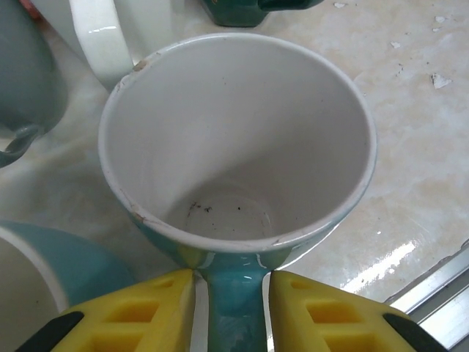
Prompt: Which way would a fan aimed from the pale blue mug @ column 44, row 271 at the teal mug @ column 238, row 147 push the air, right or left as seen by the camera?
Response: right

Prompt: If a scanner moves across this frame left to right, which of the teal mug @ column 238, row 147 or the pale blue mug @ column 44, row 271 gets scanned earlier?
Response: the pale blue mug

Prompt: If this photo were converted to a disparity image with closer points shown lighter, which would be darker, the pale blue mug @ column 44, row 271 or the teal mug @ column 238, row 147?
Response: the teal mug

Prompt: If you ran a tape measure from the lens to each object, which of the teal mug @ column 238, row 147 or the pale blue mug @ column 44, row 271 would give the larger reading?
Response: the teal mug

